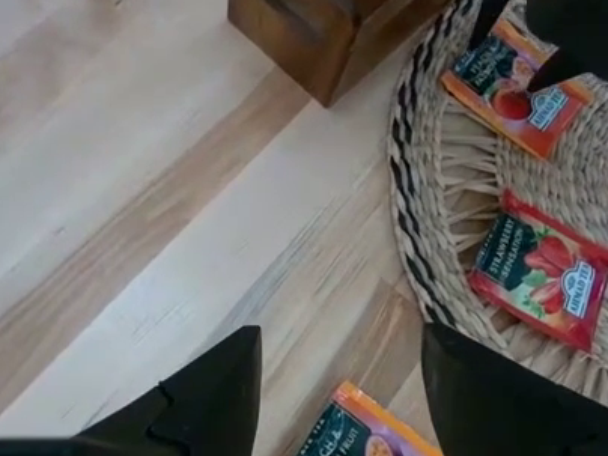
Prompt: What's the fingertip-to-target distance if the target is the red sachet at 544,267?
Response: 19 cm.

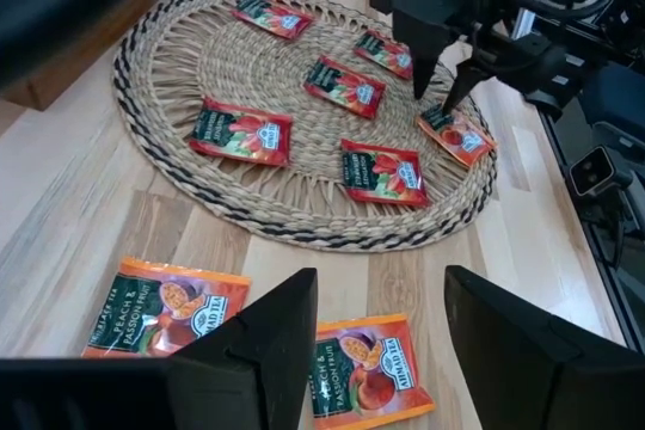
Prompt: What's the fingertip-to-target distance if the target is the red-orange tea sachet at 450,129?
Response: 33 cm.

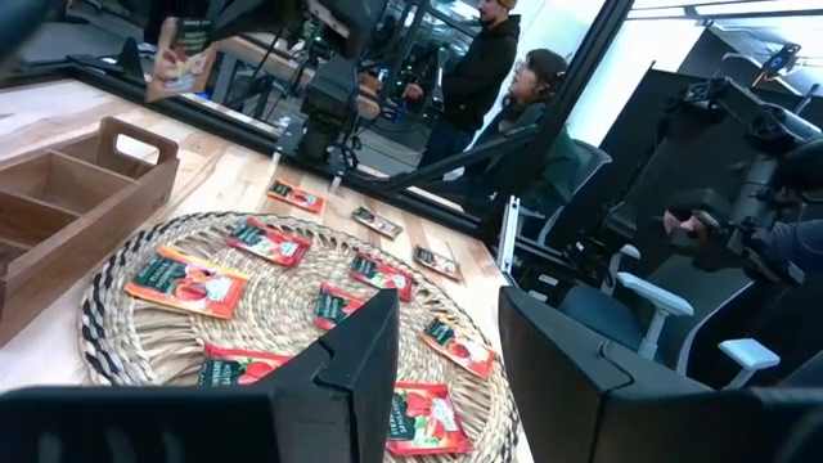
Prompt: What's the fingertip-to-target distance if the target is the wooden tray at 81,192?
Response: 38 cm.

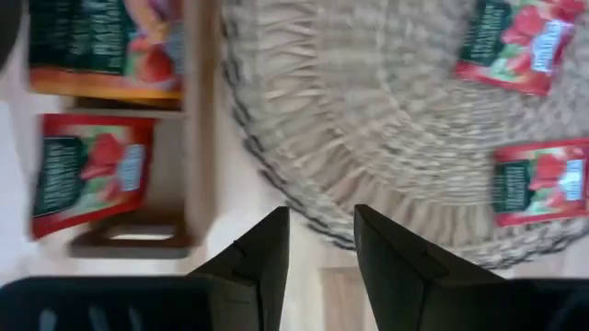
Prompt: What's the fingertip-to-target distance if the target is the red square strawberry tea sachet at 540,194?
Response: 24 cm.

